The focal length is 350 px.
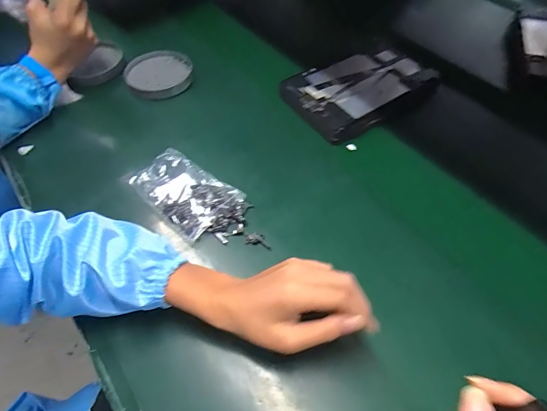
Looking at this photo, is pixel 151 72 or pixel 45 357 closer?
pixel 151 72

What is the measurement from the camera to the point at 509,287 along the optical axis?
1.362ft

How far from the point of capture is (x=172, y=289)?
334mm

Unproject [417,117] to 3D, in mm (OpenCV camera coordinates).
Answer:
(264, -162, 639)

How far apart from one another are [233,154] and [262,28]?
3.568 ft

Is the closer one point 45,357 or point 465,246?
point 465,246

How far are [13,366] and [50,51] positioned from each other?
0.97 metres

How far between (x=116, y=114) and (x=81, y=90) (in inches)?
3.17

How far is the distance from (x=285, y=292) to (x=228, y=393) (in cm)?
13.1

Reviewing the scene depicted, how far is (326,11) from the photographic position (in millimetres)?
1404

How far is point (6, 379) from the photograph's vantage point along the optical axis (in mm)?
1023

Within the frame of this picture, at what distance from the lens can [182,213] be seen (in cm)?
44.5

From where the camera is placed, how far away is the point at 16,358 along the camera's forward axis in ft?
3.50

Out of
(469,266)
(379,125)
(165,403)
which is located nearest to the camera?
(165,403)

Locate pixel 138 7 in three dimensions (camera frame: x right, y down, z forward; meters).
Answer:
(-0.279, -0.410, 0.728)

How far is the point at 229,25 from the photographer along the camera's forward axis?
0.91 m

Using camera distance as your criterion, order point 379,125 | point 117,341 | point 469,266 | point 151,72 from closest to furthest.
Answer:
point 117,341 → point 469,266 → point 379,125 → point 151,72

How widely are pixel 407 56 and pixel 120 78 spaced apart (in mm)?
518

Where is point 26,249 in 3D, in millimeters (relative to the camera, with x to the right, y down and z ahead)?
(-237, 42, 335)

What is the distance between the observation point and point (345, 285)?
29.9 centimetres

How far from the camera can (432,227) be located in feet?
1.43

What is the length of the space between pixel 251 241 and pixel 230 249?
0.03 m

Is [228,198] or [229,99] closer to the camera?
[228,198]
